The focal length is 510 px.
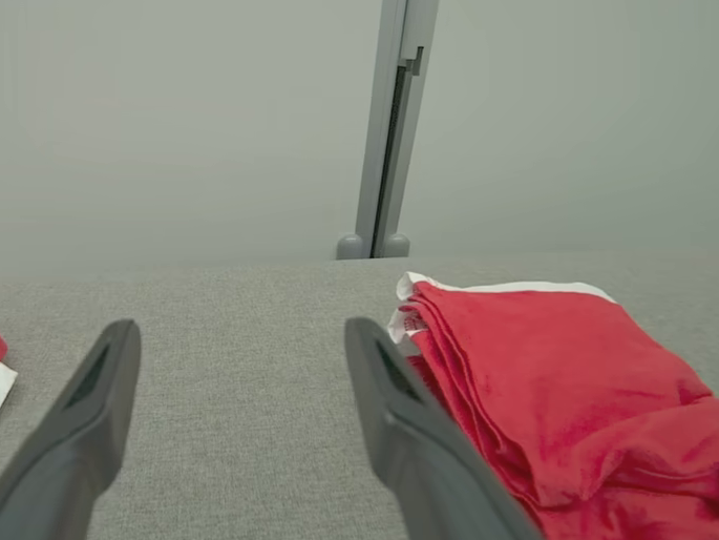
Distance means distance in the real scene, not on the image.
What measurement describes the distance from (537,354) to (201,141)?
0.547 metres

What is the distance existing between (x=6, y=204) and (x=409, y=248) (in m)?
0.602

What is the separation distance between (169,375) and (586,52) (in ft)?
2.334

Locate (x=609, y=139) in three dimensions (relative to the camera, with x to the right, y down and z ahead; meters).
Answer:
(0.356, -0.188, 0.837)

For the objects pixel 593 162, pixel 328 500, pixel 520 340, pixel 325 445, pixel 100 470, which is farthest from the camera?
pixel 593 162

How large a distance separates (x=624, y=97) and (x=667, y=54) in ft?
0.235

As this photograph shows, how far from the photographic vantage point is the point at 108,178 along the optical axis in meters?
0.668

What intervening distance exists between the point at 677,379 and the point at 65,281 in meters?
0.418

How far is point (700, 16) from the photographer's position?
775mm

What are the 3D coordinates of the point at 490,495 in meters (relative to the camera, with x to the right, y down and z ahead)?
(0.017, 0.029, 0.069)

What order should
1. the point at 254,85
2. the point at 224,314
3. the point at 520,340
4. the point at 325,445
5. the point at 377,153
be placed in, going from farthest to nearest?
the point at 377,153, the point at 254,85, the point at 224,314, the point at 520,340, the point at 325,445

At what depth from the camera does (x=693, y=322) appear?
41.9 centimetres

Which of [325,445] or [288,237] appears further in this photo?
[288,237]

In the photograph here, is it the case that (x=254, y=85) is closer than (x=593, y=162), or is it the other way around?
(x=254, y=85)

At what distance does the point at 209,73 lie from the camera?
64.4 cm

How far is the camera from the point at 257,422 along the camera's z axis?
27.2 cm

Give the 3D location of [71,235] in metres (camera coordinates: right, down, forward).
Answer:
(-0.413, -0.052, 0.692)

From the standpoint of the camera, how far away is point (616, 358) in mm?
287

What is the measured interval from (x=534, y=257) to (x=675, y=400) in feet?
0.832

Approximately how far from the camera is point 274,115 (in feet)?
2.277

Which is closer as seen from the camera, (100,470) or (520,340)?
(100,470)

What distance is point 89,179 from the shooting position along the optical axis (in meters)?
0.662

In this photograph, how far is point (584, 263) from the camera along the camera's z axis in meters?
0.510
